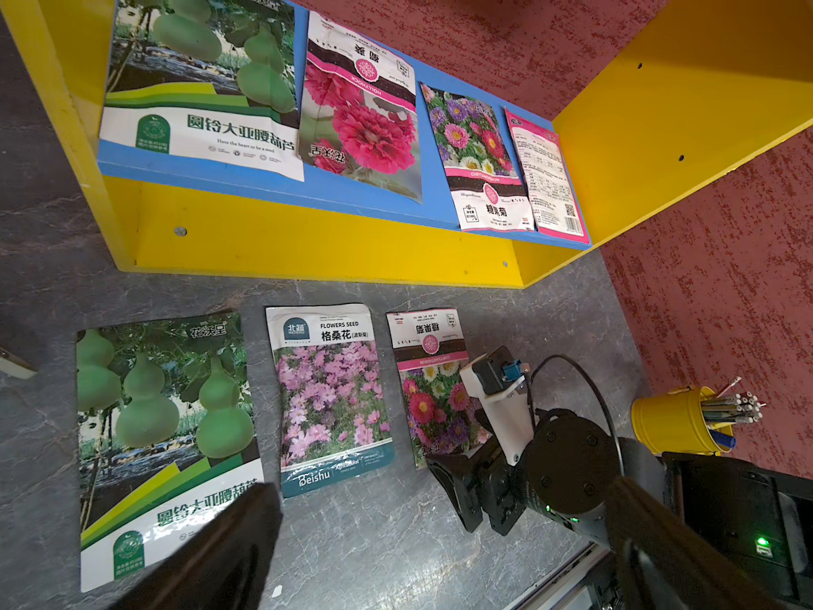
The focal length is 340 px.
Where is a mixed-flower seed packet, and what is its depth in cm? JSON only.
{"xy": [321, 339], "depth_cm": 36.8}
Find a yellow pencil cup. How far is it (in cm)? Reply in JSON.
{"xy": [666, 418], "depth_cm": 57.1}
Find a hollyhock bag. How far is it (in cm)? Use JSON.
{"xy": [358, 121], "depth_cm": 30.8}
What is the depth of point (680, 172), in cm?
38.0
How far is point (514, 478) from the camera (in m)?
0.307
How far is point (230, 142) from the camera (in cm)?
23.7
